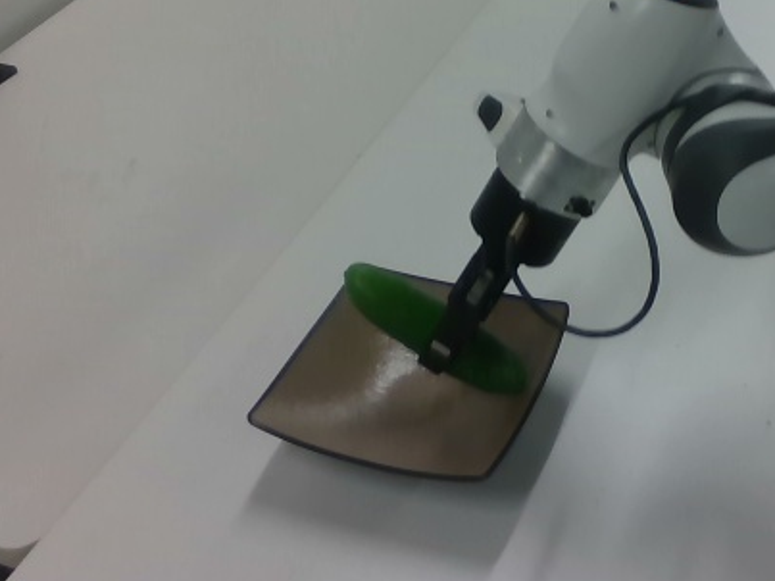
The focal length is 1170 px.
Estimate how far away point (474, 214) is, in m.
0.872
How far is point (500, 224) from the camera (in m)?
0.851
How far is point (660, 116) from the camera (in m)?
0.830
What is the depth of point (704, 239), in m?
0.776
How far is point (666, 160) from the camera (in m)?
0.810
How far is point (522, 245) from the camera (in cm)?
85.2
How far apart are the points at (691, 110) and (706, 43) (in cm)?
4.7
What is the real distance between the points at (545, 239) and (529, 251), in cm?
1.4
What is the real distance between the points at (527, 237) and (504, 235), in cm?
1.7
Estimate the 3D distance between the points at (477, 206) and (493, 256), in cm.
4.0
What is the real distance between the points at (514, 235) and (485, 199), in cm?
3.6
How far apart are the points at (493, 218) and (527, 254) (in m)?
0.037
